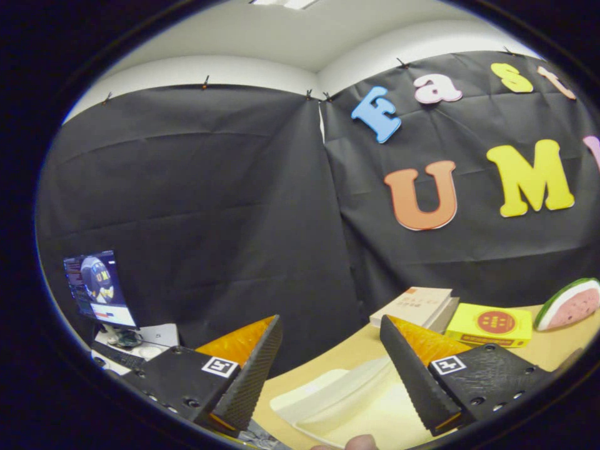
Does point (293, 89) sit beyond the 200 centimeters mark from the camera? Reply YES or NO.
NO
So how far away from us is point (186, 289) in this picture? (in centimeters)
73.0 centimeters or so.
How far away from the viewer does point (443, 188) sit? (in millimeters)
It's roughly 647 millimeters from the lens.
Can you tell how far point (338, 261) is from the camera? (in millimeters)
About 991 millimeters.
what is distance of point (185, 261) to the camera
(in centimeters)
73.5 centimeters, roughly.
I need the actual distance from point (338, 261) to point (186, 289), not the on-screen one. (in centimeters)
About 75.2 centimeters, straight-line.
